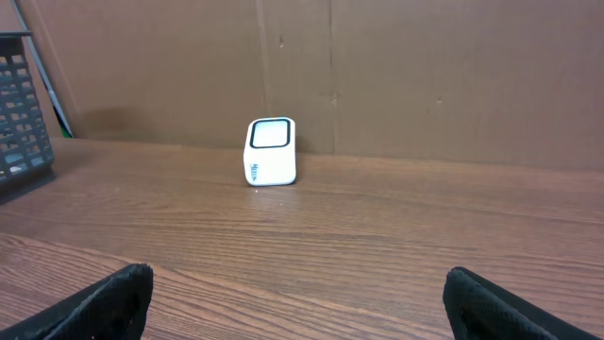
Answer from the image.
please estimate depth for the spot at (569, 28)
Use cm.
Approx. 44.3 cm
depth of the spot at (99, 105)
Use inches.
Approx. 32.8 in
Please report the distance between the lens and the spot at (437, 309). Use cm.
Approx. 29.1 cm
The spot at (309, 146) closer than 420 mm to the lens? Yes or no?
No
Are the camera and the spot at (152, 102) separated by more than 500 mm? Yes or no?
Yes
